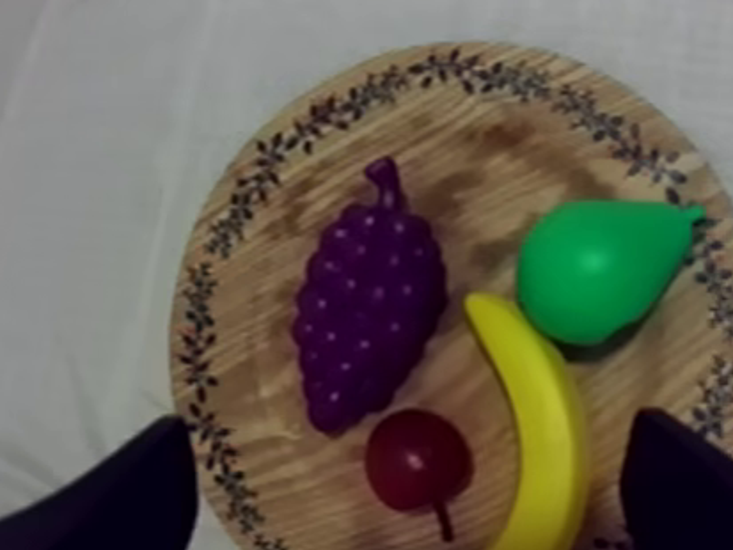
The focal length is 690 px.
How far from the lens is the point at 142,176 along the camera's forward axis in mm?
454

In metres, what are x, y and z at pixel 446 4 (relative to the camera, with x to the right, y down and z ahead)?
(0.048, -0.166, 0.396)

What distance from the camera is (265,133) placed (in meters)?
0.408

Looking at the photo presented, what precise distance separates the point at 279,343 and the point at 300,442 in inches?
2.29

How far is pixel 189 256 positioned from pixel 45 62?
261 mm

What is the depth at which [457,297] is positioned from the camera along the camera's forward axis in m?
0.359

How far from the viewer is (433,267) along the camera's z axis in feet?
1.080

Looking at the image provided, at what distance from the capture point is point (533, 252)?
0.981 ft

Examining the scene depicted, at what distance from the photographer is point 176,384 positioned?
15.77 inches

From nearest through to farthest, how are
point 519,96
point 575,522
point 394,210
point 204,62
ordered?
point 575,522
point 394,210
point 519,96
point 204,62

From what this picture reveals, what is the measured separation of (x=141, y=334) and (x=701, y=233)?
34.0cm

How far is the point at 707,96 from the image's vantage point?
330 millimetres

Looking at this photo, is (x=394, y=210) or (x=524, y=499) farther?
(x=394, y=210)

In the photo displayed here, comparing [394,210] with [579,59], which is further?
[579,59]

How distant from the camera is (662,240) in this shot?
0.932ft

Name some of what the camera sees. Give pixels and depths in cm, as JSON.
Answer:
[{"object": "wooden board", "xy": [244, 227], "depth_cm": 40.3}]

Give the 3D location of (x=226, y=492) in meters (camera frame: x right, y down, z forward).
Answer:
(-0.082, 0.125, 0.377)

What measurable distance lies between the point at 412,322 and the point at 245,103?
0.657 feet
